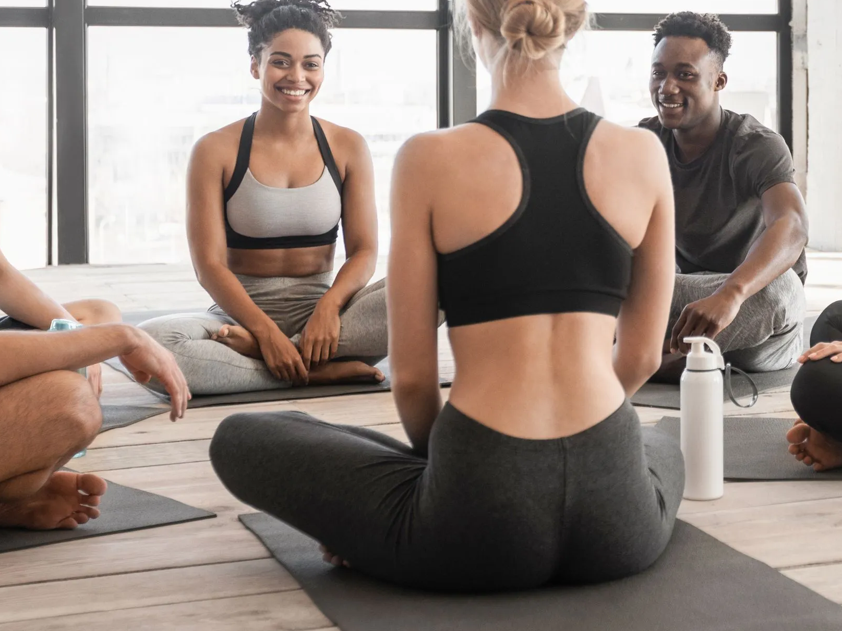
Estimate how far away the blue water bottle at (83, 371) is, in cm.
198.7
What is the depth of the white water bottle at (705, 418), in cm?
188.8
